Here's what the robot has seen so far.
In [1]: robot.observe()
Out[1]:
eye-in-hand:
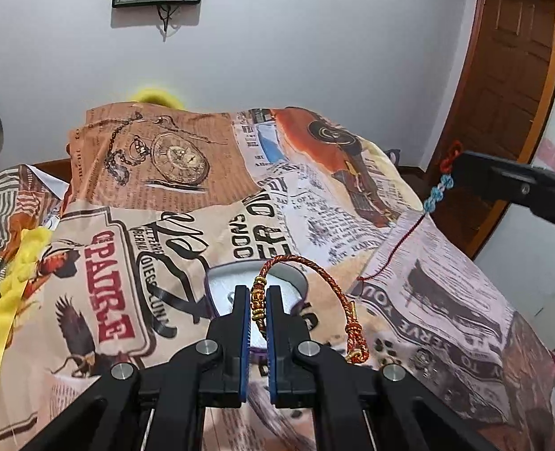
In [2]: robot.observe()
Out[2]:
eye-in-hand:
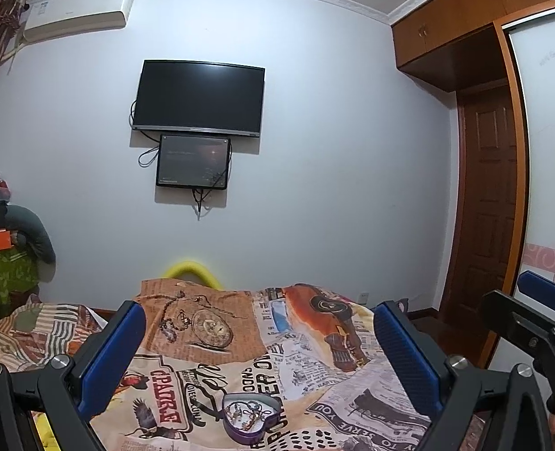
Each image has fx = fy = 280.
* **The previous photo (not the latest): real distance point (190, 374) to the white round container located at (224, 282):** 194 mm
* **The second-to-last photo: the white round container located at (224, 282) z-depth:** 256 mm
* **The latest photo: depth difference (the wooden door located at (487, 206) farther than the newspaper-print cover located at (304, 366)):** 1117 mm
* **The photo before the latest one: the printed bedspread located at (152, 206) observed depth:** 436 mm
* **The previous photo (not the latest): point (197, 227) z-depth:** 377 mm
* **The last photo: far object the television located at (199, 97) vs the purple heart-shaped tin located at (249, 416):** the television
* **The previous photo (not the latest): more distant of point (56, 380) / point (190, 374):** point (56, 380)
